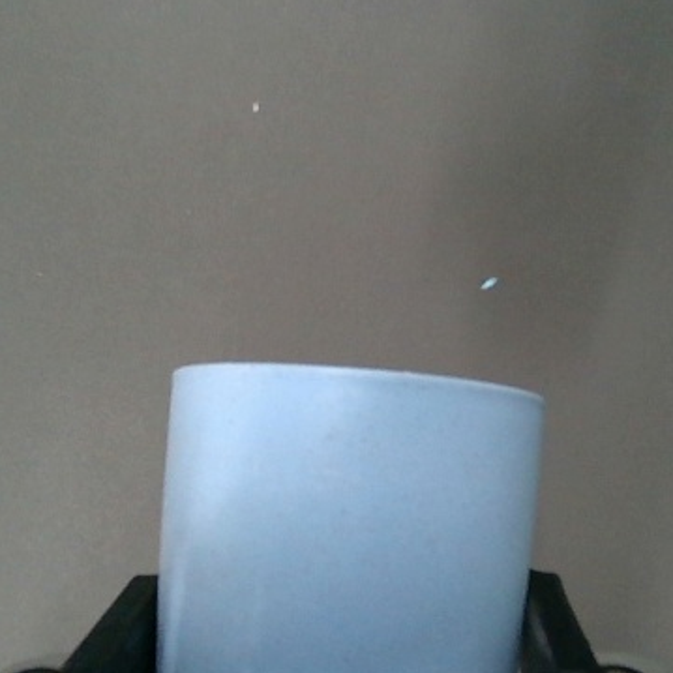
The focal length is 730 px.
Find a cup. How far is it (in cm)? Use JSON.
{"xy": [345, 525], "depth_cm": 10.9}
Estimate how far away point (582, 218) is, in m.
0.40
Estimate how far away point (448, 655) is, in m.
0.11
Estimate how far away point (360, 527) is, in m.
0.11
